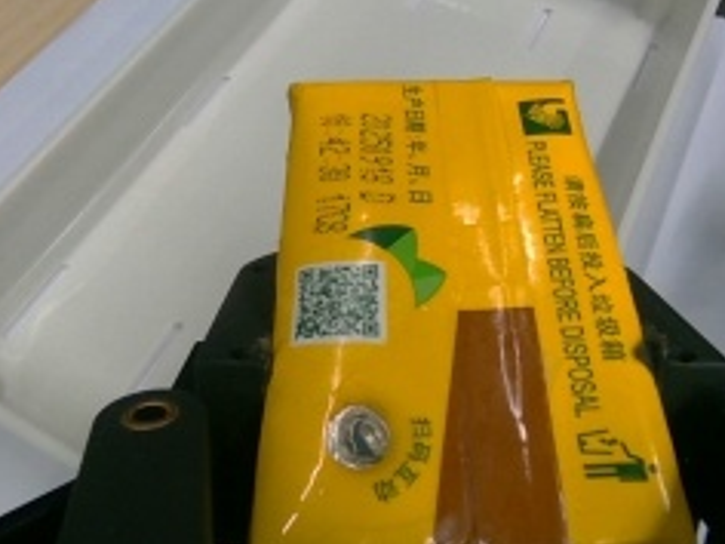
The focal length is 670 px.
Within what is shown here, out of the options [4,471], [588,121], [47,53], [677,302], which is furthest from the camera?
[47,53]

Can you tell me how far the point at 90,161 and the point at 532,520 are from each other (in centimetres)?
25.4

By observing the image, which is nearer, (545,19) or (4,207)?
(4,207)

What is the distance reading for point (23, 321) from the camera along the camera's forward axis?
0.257 metres

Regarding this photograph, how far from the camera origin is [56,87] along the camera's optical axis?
319 millimetres

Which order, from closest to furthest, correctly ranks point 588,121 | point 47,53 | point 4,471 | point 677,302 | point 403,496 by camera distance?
point 403,496, point 4,471, point 677,302, point 588,121, point 47,53

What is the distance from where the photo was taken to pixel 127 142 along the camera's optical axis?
0.290 meters

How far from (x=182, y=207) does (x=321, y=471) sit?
23.2 cm

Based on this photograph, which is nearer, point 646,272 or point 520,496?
point 520,496

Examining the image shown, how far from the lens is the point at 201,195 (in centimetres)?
28.7

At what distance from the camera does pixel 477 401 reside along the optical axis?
0.071 meters

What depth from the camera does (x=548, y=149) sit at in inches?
3.52

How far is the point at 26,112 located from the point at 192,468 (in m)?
0.302

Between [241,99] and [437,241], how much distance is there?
255 millimetres

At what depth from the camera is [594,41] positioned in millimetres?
331

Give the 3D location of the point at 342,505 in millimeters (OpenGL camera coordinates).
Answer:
(-2, -23, -66)

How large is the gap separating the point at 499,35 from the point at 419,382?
0.300 metres

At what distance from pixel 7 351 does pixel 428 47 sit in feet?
0.760

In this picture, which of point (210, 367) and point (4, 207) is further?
point (4, 207)

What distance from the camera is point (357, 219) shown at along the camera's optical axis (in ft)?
0.268

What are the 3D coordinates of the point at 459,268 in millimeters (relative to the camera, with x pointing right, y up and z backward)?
(11, 0, -78)

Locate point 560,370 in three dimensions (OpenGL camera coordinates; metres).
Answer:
(0.022, -0.011, -0.073)

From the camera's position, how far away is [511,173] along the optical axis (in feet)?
0.285
